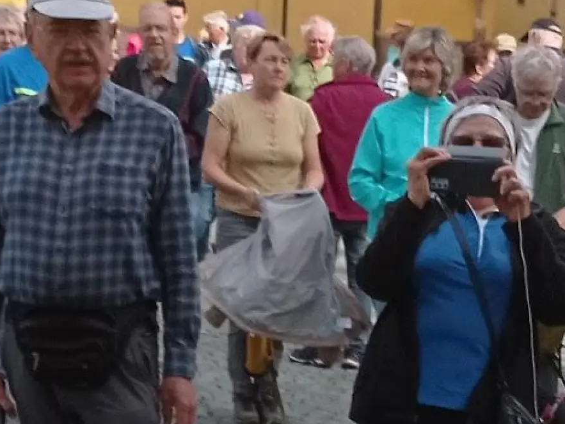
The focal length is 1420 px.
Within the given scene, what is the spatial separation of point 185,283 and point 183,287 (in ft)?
0.04

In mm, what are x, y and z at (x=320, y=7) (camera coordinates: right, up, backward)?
(753, 4084, -28439)

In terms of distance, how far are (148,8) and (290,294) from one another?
6.60ft

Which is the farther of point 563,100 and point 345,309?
point 563,100

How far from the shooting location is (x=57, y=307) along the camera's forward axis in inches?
140

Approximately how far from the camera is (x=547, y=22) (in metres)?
10.5

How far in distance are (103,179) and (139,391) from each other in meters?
0.55

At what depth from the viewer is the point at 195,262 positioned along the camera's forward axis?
12.2 feet

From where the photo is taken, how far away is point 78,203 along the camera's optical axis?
3.49 m

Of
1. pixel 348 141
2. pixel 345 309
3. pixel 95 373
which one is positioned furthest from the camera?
pixel 348 141

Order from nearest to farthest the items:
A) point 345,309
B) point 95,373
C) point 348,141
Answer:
point 95,373
point 345,309
point 348,141

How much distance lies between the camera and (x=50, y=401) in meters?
3.63

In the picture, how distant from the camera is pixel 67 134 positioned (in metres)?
3.56

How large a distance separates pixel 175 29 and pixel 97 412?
4.87 m

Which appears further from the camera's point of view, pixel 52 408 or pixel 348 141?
pixel 348 141

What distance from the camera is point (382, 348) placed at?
4067 millimetres

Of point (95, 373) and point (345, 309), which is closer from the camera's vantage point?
point (95, 373)

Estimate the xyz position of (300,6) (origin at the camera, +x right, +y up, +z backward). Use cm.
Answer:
(34, 392, -2713)

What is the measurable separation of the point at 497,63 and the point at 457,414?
14.0 ft

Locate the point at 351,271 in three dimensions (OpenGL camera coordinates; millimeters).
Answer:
(403, -349, -8305)

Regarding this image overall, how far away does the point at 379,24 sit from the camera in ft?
112

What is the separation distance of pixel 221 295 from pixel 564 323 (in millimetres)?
2753

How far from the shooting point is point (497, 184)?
384 cm
